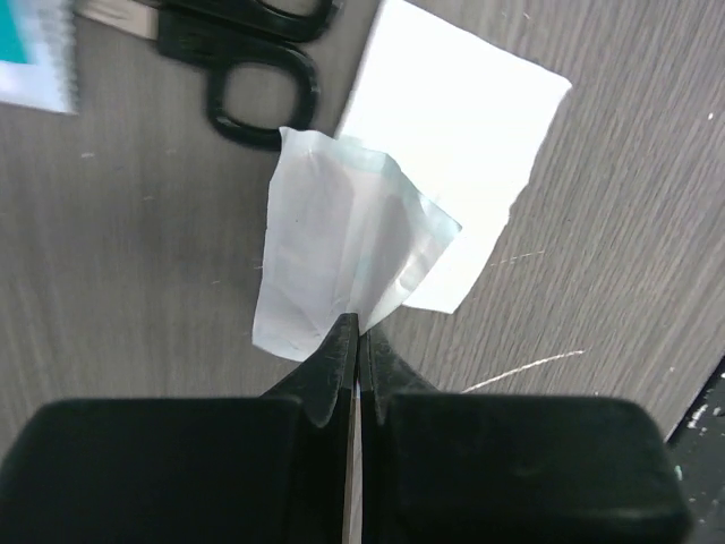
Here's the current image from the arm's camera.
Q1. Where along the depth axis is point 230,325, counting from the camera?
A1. about 16.7cm

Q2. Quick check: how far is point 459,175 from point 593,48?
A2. about 5.3cm

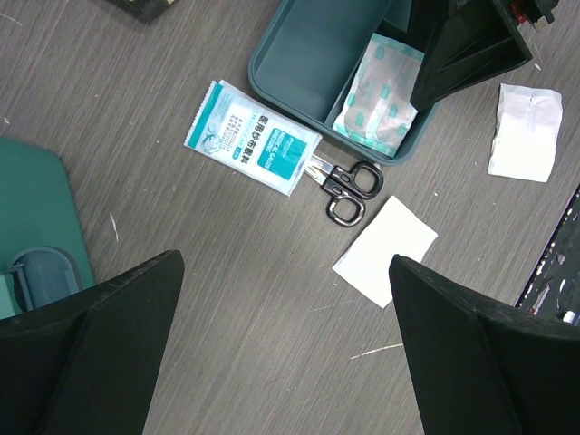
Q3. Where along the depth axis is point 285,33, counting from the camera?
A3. about 31.2cm

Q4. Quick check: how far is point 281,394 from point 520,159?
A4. about 32.0cm

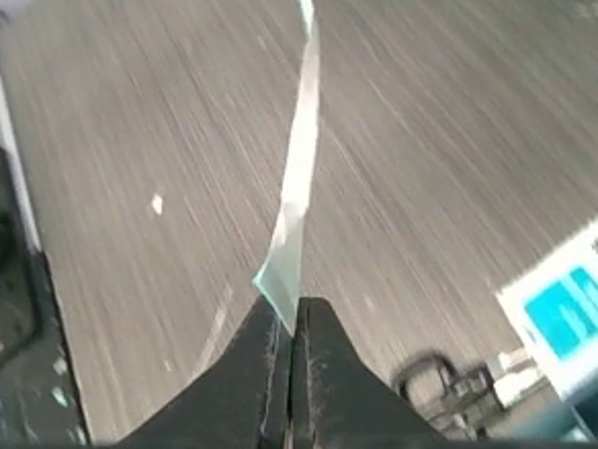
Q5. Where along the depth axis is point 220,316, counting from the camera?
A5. about 46.2cm

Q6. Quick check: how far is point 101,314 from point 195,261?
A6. about 8.0cm

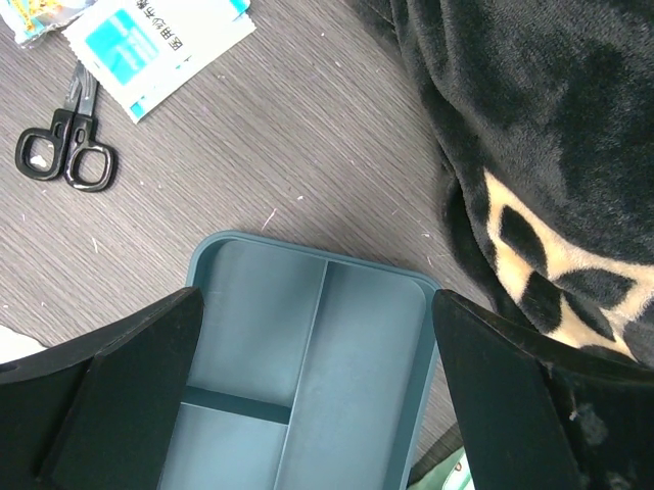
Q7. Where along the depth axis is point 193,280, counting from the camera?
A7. about 23.5cm

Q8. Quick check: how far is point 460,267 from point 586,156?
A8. about 11.5cm

